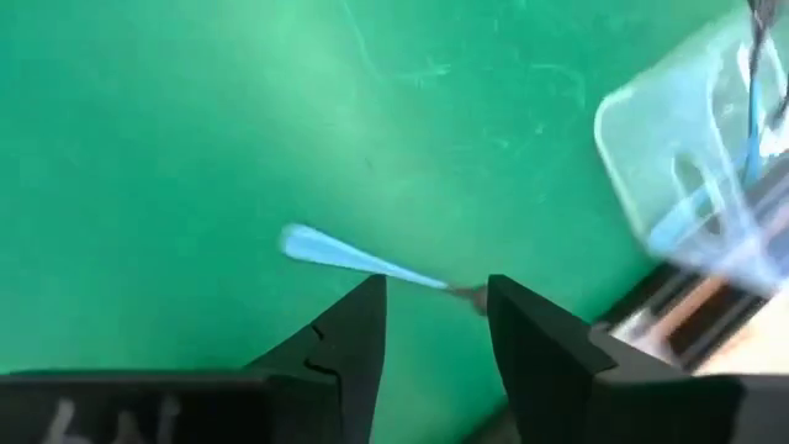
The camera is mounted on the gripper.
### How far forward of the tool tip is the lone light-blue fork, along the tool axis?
Approximately 4 inches.

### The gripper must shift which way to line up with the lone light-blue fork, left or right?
Left.

